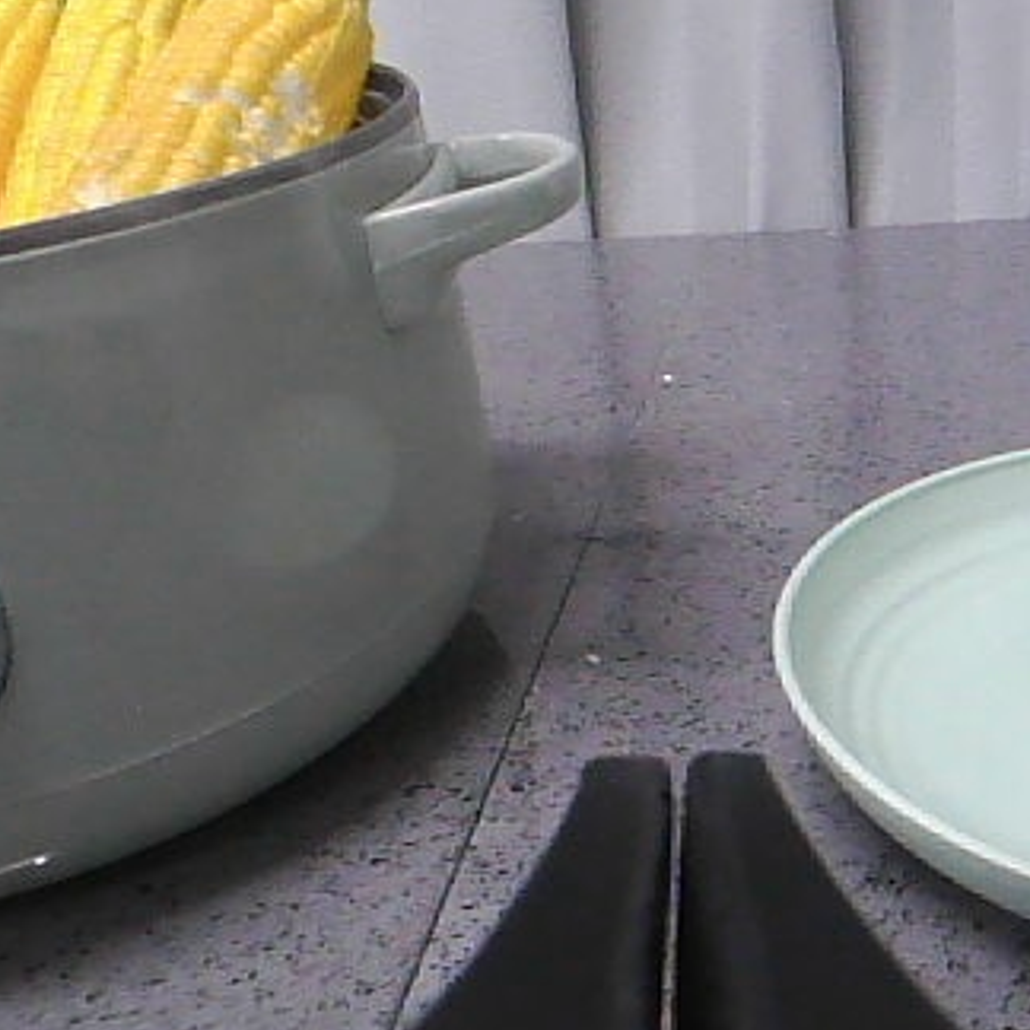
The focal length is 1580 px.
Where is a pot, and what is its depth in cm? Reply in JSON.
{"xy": [68, 519], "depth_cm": 27.2}
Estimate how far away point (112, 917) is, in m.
0.31
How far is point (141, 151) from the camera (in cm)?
33.0
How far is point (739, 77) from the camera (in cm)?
73.9
